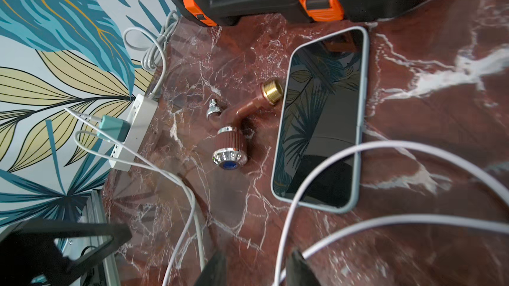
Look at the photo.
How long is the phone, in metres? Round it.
0.15
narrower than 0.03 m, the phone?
no
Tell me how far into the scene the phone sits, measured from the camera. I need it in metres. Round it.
0.18
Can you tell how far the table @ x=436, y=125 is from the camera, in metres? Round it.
0.13
